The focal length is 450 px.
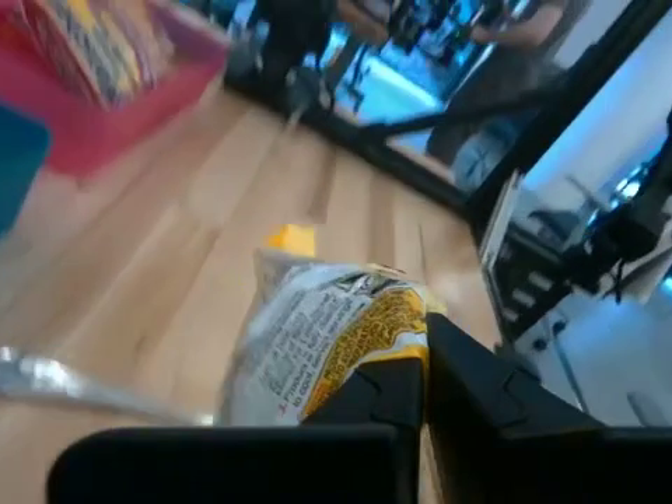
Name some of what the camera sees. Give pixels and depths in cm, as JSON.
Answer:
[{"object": "spoon", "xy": [53, 381], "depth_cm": 24.2}, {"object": "crinkly bag", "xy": [318, 336], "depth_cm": 9.3}]

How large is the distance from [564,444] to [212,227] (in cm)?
37.3

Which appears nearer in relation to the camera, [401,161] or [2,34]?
[2,34]

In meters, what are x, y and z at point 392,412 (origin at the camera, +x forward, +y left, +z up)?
(0.061, -0.008, -0.022)

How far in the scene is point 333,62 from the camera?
617 millimetres

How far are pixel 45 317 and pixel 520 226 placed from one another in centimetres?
66.9

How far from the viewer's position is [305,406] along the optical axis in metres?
0.084

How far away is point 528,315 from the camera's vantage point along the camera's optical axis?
0.777 metres

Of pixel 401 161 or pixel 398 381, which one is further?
pixel 401 161

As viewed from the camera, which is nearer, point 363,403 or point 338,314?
point 363,403

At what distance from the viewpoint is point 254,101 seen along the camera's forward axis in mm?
618

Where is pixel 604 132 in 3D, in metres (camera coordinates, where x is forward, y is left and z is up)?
(3.559, -2.231, 1.001)

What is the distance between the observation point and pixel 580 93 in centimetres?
57.1

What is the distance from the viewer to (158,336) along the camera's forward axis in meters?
0.291

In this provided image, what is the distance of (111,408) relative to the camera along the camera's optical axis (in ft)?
0.805

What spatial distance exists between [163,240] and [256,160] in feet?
0.611

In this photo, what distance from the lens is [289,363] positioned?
9.2 centimetres

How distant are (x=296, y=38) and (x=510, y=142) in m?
0.325
